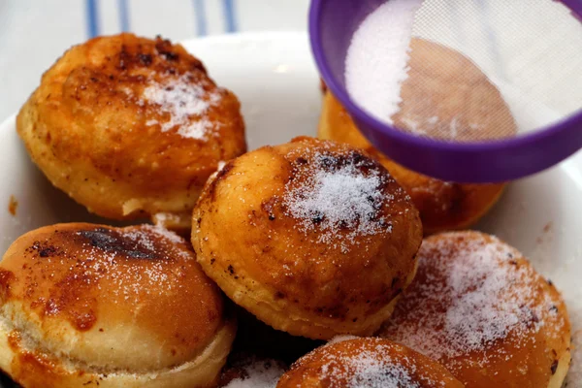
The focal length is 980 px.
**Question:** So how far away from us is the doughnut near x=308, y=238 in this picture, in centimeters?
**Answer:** 28cm.

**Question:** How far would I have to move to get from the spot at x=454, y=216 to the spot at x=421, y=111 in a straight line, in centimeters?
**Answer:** 9cm.

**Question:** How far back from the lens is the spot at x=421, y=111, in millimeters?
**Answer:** 266mm.

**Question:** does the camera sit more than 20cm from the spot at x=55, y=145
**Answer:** Yes.

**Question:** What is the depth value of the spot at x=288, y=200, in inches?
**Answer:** 11in.

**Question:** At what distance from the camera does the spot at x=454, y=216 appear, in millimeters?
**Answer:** 352mm.

